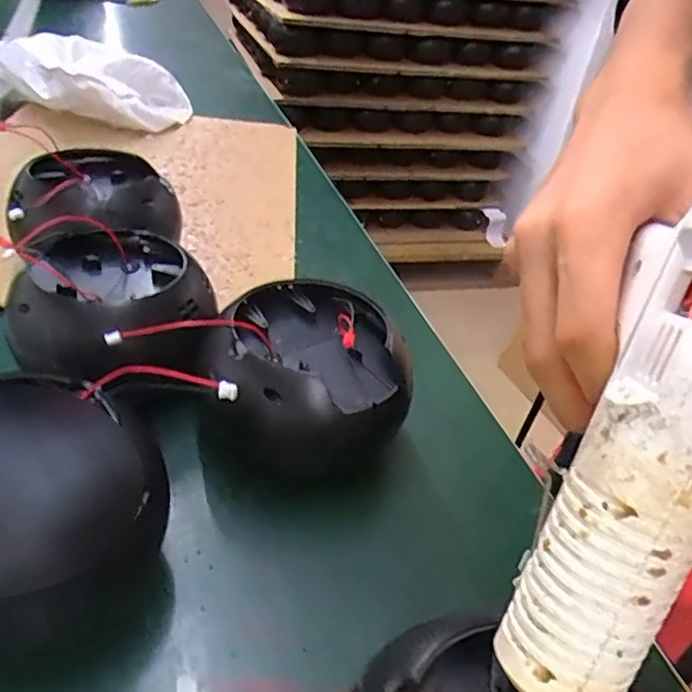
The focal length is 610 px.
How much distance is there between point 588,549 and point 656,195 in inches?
5.12

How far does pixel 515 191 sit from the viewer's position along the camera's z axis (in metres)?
1.94

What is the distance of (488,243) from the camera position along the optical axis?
1.97 m

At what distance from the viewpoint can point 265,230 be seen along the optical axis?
62.9cm

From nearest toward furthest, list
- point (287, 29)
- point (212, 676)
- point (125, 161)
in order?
point (212, 676), point (125, 161), point (287, 29)

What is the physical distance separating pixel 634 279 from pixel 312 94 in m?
1.60

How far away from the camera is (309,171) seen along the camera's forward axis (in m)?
0.79

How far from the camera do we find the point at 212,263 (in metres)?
0.57

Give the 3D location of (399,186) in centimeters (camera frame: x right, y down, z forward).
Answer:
(16.4, -48.8, 188.2)

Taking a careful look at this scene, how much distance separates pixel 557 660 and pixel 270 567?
0.20 m

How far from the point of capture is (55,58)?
795mm

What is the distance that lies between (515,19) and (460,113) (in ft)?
0.90

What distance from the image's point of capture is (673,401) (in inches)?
6.29

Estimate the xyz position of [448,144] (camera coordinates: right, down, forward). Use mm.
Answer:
(312, -611, 1878)

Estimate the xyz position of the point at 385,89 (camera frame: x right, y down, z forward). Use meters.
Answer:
(0.109, -0.712, 1.710)

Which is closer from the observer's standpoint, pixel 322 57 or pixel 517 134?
pixel 322 57

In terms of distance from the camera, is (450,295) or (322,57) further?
(450,295)

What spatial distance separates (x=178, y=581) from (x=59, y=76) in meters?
0.66

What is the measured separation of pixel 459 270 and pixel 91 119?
1365mm

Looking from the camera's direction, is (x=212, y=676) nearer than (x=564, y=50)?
Yes

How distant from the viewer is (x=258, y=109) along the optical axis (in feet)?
3.51

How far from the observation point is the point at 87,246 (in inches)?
16.12

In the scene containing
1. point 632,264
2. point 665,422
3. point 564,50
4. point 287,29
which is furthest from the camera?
point 564,50
